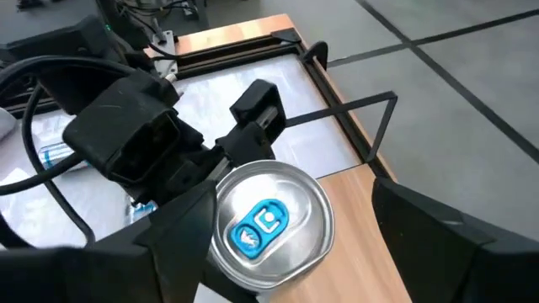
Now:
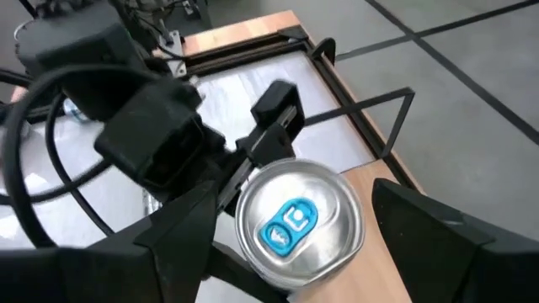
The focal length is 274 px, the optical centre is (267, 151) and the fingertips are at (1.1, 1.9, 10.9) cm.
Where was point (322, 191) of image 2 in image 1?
[294, 193]
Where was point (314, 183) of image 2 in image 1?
[287, 185]
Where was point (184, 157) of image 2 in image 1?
[158, 153]
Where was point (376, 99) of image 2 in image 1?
[358, 102]
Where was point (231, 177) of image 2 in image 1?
[207, 175]
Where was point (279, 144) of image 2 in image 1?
[256, 144]
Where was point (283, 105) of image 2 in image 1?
[263, 105]
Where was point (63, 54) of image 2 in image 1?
[36, 44]
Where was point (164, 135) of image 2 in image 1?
[135, 128]
